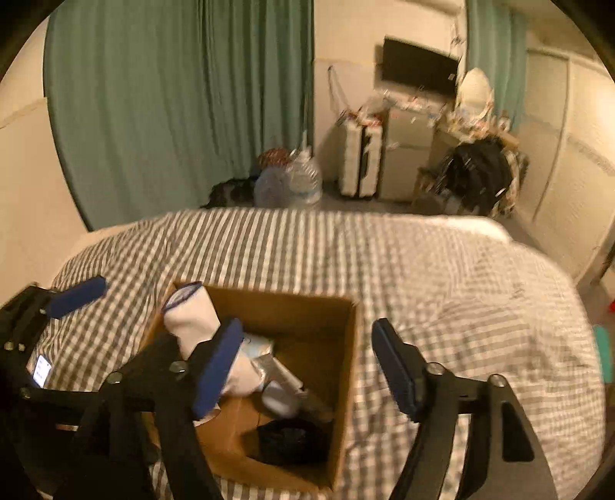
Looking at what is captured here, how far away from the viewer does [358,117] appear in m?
1.547

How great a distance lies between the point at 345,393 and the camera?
18.3 cm

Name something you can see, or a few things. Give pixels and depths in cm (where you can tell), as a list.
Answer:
- open cardboard box (348, 358)
- white tube (285, 385): 24.9 cm
- grey-white checked bedspread (442, 277): 37.1 cm
- blue-white packet (258, 346): 28.5 cm
- purple cuff (189, 294)

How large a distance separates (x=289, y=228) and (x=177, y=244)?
0.219 meters

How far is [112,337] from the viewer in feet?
0.783

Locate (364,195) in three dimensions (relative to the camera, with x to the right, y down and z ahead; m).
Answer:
(0.468, -0.511, 1.847)

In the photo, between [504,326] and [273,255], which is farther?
[273,255]

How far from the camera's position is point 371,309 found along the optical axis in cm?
32.5

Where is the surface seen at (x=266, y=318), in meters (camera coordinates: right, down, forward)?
(-0.048, 0.072, 0.275)

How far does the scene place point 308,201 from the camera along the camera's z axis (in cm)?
163.4

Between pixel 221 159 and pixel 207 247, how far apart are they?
6.370 feet

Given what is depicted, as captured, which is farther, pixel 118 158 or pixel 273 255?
pixel 118 158

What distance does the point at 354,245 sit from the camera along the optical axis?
16.07 inches

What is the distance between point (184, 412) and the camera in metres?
0.058

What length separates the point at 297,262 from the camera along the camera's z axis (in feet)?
1.287

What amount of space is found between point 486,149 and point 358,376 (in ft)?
4.353

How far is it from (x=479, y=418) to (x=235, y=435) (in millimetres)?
275

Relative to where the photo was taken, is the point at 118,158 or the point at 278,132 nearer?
the point at 118,158
